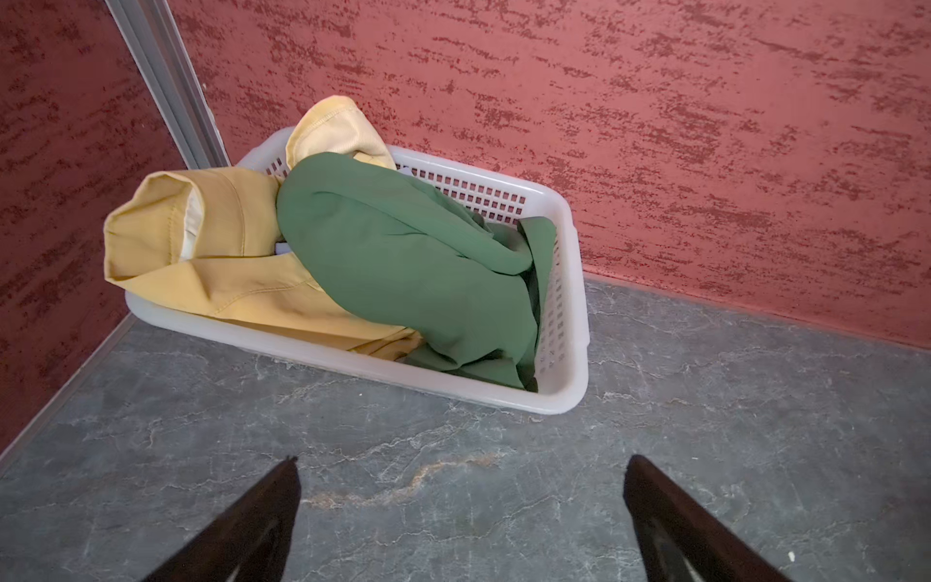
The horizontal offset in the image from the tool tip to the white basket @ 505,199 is 5.4 cm to the right.
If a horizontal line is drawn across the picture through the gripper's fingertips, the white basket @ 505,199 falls above it.
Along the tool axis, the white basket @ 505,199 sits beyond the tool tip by 34.2 cm.
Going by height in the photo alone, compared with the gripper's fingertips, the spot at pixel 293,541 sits lower.
